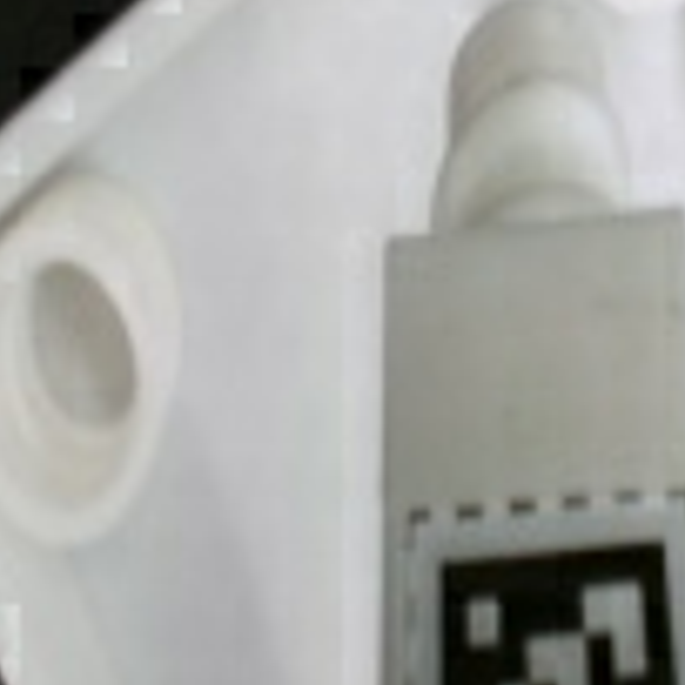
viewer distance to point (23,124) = 19 centimeters.
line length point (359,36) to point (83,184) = 5 centimeters.
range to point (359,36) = 21 centimeters.
